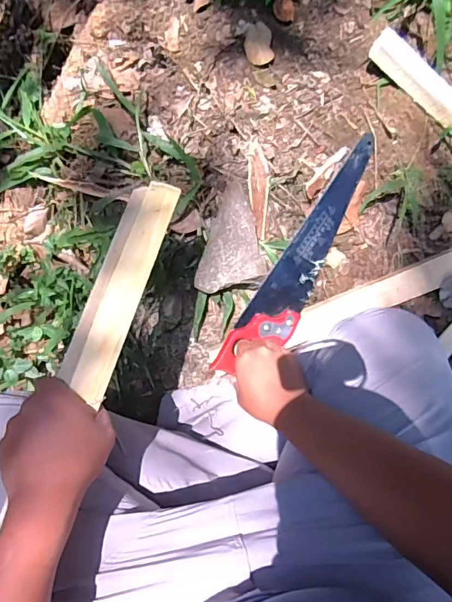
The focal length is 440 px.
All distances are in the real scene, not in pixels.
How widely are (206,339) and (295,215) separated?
26.2 cm

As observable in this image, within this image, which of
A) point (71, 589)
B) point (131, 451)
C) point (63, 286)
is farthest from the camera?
point (63, 286)

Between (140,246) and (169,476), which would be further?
(169,476)

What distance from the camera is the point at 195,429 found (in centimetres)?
68.4

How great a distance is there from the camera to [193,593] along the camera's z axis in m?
0.43

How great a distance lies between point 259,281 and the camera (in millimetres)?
695

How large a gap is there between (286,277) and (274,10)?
18.68 inches

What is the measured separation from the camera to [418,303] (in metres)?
0.78

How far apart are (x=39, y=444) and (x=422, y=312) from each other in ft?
2.14

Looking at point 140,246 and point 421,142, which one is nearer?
point 140,246

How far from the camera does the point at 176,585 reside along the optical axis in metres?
0.44

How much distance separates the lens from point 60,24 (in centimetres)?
104.3

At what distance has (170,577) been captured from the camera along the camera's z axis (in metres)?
0.44

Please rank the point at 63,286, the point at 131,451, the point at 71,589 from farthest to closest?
the point at 63,286, the point at 131,451, the point at 71,589

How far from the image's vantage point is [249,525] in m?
0.47

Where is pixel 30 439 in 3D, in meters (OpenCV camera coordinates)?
(-0.182, 0.129, 0.407)

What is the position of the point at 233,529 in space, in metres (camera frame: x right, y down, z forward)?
(0.008, 0.243, 0.464)

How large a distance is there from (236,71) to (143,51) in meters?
0.17

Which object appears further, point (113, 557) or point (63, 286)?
point (63, 286)

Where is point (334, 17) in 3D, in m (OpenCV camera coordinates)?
(0.194, -0.509, 0.783)

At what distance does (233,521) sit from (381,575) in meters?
0.15

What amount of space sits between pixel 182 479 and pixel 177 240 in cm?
37.4

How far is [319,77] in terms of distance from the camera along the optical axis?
0.75 meters
